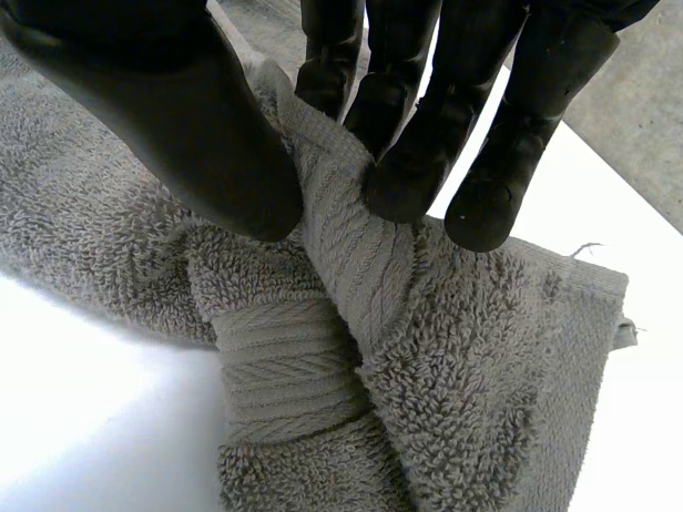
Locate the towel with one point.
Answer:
[346, 229]

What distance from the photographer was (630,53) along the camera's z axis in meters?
0.532

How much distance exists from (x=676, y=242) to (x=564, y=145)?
169 millimetres

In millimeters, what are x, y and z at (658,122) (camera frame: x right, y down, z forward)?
(385, -162, 524)

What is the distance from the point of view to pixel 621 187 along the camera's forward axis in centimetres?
53.7

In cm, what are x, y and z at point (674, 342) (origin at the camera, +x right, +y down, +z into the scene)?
(26.6, 7.0, 34.6)

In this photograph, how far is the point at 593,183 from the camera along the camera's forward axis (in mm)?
502

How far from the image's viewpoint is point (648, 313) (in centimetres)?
36.2

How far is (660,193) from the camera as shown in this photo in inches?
21.09

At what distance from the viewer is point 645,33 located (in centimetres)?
51.7

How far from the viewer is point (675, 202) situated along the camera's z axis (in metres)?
0.525

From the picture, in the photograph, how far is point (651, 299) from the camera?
0.379m
